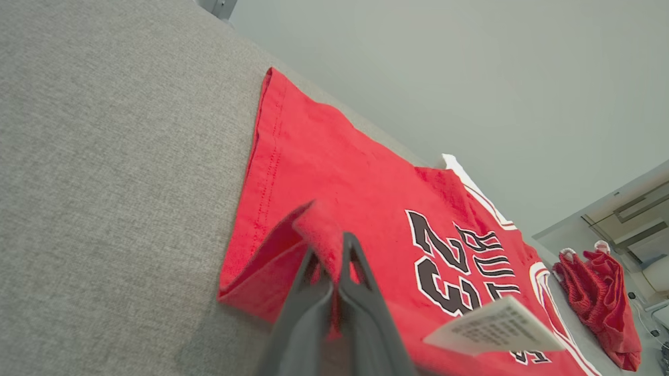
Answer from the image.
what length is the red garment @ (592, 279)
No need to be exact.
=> That's around 165 mm.
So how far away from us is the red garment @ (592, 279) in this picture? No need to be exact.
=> Looks like 427 mm.
